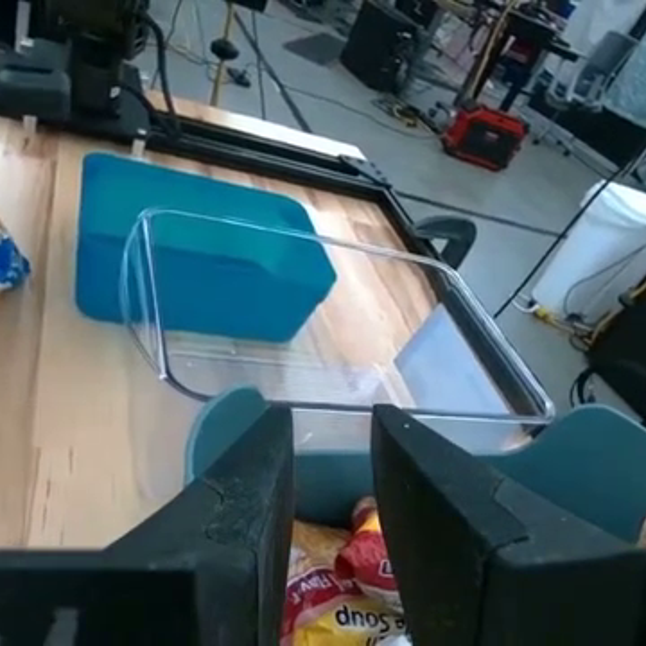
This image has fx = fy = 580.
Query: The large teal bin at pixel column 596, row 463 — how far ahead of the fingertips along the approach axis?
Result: about 18.5 cm
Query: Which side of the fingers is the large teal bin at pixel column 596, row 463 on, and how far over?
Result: right by 16.6 cm
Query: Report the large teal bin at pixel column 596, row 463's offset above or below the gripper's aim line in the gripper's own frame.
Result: down by 13.2 cm
